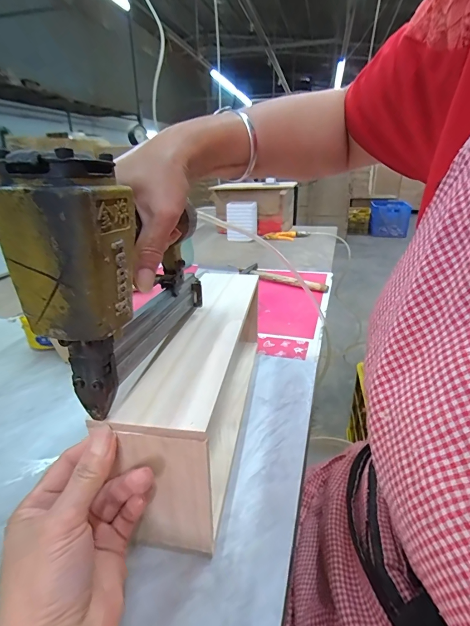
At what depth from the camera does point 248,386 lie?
47.5cm

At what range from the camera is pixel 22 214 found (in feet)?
0.556

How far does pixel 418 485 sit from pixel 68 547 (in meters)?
0.187

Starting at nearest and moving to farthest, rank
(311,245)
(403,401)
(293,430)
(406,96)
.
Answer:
(403,401), (406,96), (293,430), (311,245)

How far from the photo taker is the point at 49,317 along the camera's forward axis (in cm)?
19.4

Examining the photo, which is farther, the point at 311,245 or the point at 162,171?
the point at 311,245

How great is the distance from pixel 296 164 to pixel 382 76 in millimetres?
101

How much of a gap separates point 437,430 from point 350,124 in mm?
295

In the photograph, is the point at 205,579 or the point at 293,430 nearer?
the point at 205,579

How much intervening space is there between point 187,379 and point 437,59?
297mm

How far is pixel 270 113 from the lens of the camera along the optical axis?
322 millimetres

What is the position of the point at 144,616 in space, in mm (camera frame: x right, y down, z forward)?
(-63, 210, 248)

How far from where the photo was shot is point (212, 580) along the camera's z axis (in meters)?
0.267

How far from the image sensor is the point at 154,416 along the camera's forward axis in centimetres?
24.7

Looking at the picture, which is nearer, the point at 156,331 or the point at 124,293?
the point at 124,293

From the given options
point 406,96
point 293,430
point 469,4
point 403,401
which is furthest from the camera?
point 293,430

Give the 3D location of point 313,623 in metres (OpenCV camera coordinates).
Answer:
(0.064, 0.254, 0.292)

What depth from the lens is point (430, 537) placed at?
139 millimetres

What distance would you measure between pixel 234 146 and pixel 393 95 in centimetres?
13.5

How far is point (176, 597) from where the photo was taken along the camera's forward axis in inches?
10.19

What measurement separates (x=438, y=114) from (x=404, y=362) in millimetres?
191

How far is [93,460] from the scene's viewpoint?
0.232 meters

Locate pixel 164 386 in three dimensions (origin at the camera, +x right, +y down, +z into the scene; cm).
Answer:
(-5.7, 5.9, 27.9)
